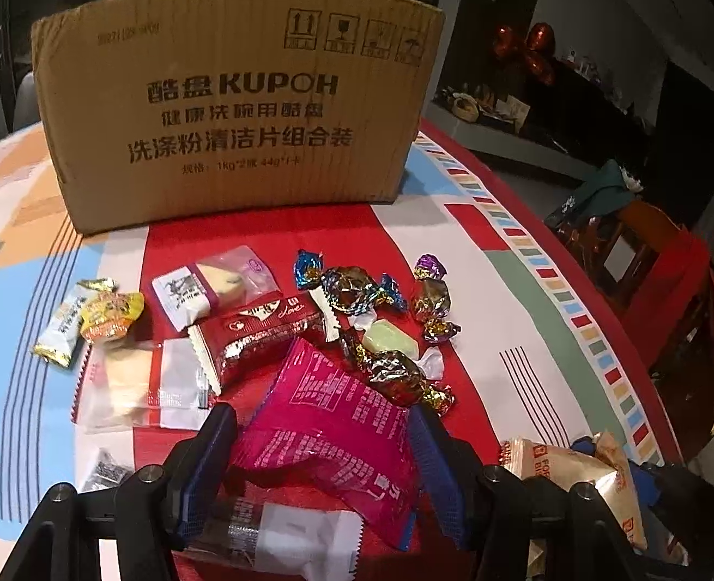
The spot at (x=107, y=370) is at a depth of 11.2 cm.
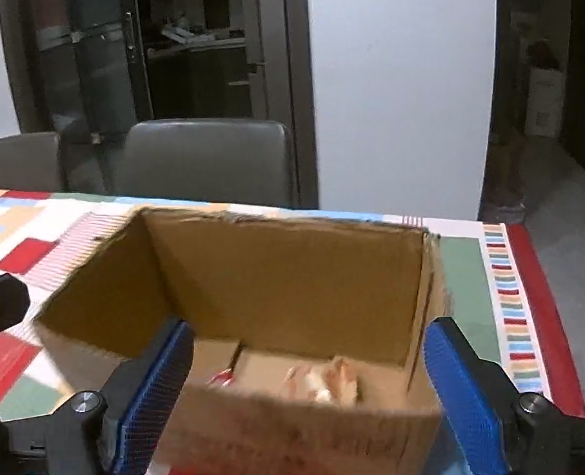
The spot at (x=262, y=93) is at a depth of 157.4 cm.
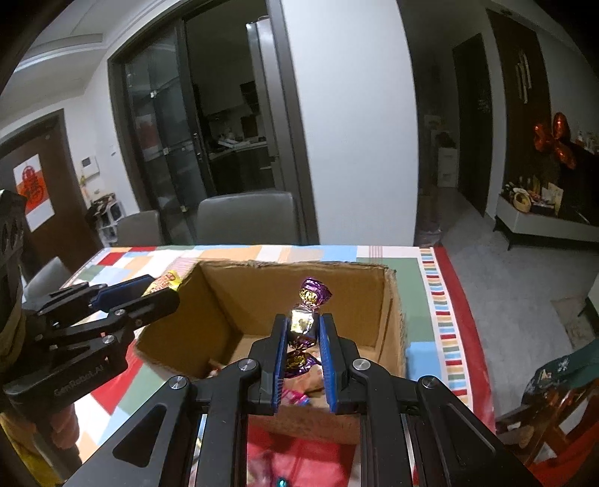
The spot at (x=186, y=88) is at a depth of 108.1 cm.
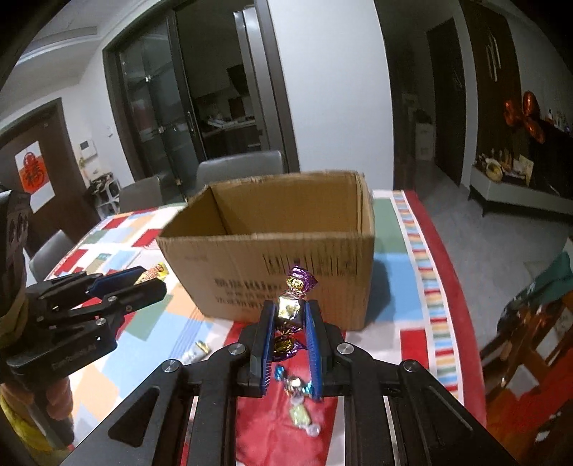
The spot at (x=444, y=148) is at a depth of 220.5 cm.
